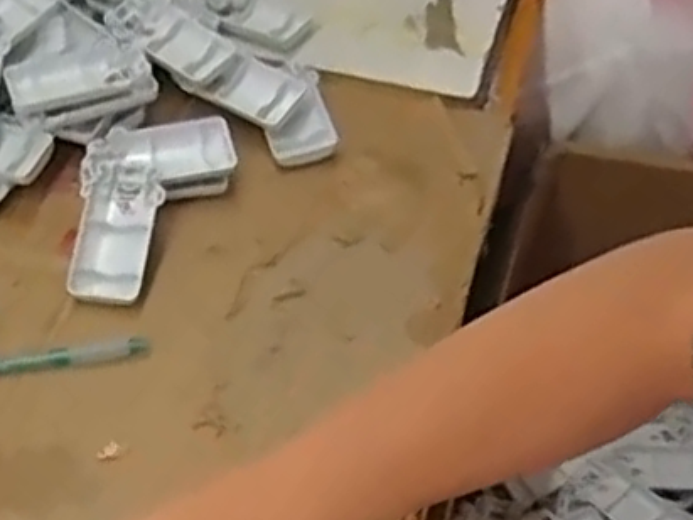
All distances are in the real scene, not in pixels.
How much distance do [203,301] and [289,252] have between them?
0.07 metres

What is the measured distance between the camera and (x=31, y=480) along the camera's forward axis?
1.649 ft

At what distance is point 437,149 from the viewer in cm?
69.5

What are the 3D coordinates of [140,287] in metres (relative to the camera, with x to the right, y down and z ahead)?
(-0.126, 0.017, 0.582)

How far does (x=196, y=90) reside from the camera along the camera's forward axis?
690mm

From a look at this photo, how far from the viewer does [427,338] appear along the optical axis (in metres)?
0.60

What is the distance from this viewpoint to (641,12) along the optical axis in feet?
2.83

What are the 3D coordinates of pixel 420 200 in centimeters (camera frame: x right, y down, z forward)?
(4.5, -3.7, 66.8)

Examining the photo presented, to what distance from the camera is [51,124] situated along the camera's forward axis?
25.30 inches

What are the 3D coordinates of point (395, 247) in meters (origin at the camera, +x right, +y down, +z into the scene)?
(0.028, -0.006, 0.642)

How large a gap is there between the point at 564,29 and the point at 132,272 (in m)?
0.48

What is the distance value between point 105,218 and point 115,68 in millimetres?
119

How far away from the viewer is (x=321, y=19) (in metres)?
0.77

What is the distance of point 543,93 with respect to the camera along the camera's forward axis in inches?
34.90

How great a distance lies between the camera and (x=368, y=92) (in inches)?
28.67
